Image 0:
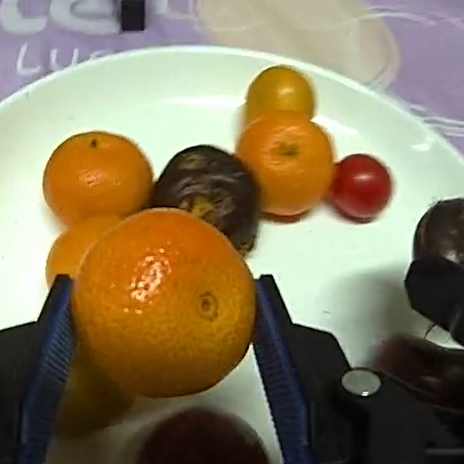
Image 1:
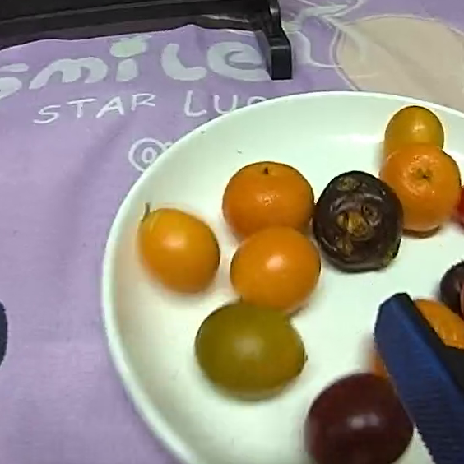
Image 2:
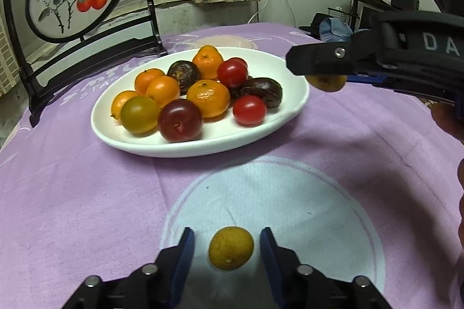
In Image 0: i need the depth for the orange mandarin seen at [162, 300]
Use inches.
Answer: about 4.0 in
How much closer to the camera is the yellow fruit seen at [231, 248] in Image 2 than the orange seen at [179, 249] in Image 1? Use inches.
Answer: 4.2 in
